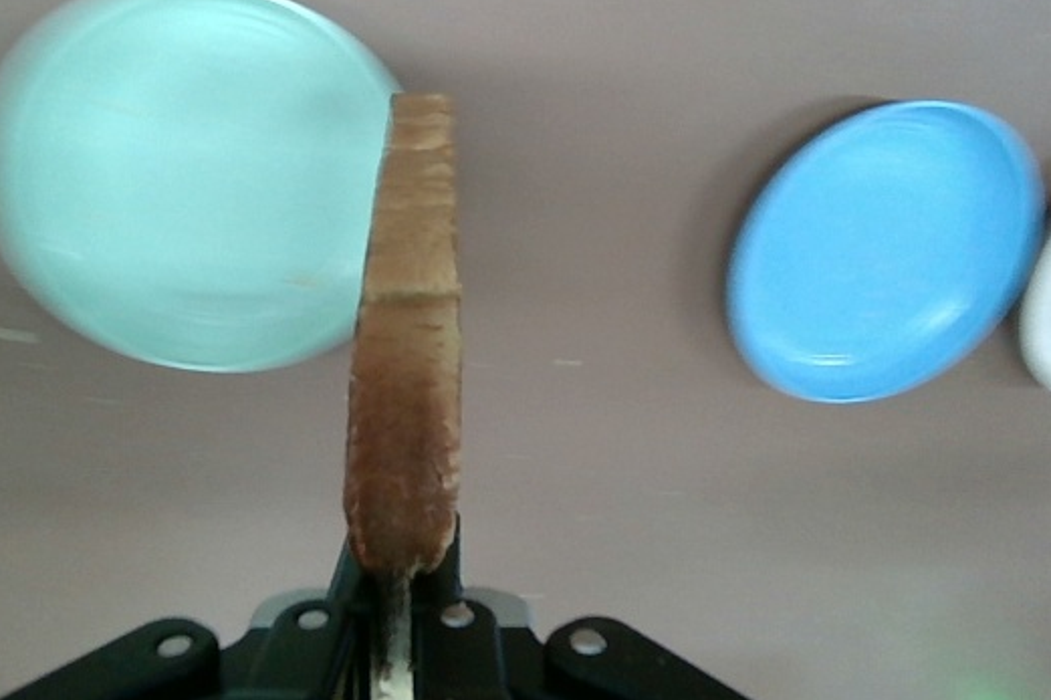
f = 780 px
Determine the physical width of the blue plate at column 882, row 253. Tell me briefly. Answer: Roughly 20.4 cm.
What's the range from the camera to the blue plate at column 882, row 253? Tell me briefly. Answer: I'd say 49.1 cm.
